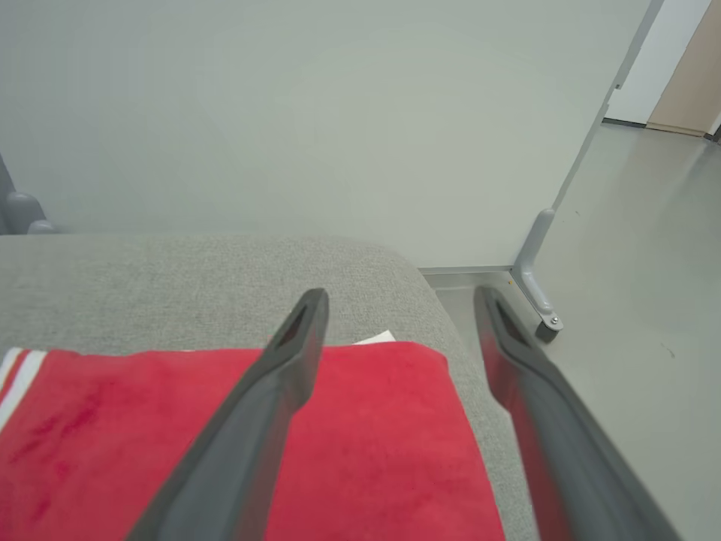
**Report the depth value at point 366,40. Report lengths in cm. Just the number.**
53.8

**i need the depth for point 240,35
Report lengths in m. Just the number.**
0.502

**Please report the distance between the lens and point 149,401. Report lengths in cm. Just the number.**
16.4

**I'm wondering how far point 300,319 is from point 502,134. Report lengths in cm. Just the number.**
70.7

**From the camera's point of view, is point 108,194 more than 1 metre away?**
No.

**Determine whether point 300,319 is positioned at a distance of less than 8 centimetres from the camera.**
No.

